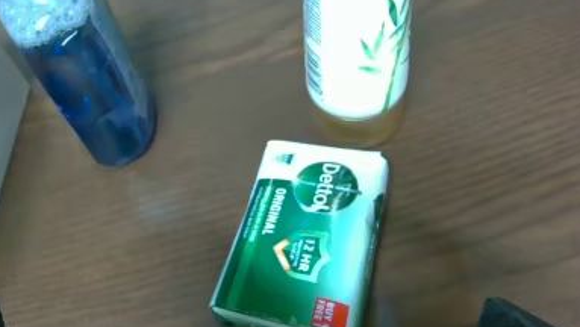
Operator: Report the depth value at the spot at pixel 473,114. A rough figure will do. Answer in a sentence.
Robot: The estimated depth of the spot at pixel 473,114 from the camera is 27 cm.
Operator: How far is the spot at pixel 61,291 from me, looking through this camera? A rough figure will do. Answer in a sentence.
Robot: The spot at pixel 61,291 sits 23 cm from the camera.
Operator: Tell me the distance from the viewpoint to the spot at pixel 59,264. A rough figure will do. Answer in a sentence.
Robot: Measured from the camera, the spot at pixel 59,264 is 24 cm away.
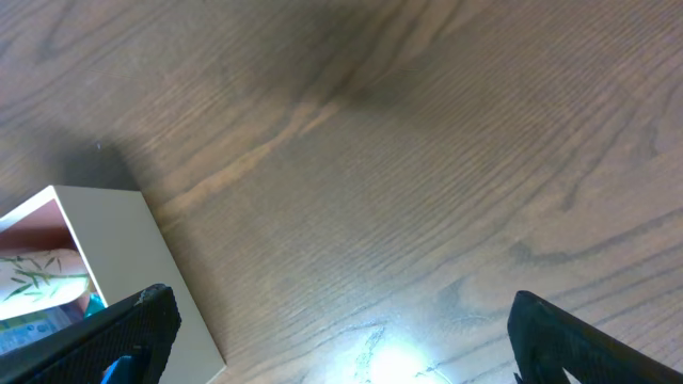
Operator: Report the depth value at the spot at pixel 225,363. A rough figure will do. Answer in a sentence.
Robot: The estimated depth of the spot at pixel 225,363 from the camera is 32 cm.
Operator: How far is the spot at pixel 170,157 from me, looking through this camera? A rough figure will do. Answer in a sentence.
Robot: The spot at pixel 170,157 sits 34 cm from the camera.
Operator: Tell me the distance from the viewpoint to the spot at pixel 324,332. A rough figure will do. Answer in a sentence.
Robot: Measured from the camera, the spot at pixel 324,332 is 30 cm away.
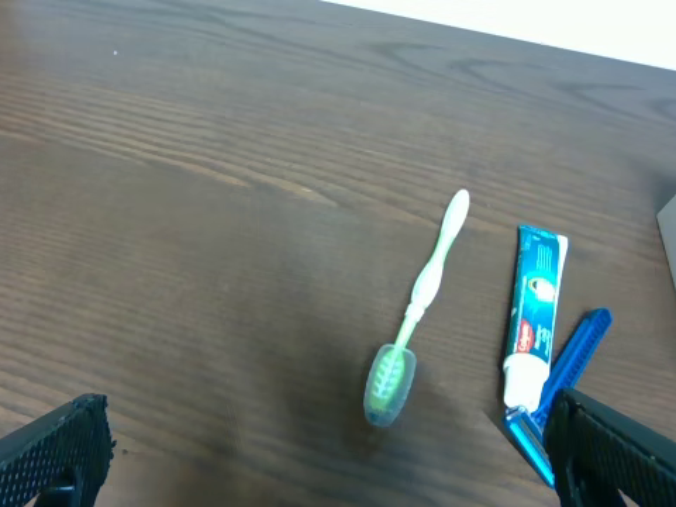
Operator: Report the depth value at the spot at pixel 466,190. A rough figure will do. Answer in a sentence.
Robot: The estimated depth of the spot at pixel 466,190 from the camera is 34 cm.
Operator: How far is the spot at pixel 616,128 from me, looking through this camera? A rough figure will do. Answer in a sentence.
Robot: The spot at pixel 616,128 sits 43 cm from the camera.
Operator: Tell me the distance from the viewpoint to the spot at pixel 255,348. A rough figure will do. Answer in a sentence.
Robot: Measured from the camera, the spot at pixel 255,348 is 24 cm away.
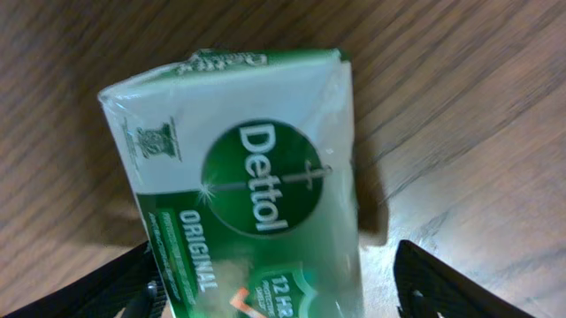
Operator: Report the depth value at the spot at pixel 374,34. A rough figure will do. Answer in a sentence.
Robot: The estimated depth of the spot at pixel 374,34 from the camera is 8 cm.
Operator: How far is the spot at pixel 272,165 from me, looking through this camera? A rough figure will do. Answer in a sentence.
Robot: The spot at pixel 272,165 sits 6 cm from the camera.
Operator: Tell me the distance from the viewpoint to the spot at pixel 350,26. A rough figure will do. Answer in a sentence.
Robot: Measured from the camera, the spot at pixel 350,26 is 8 cm away.
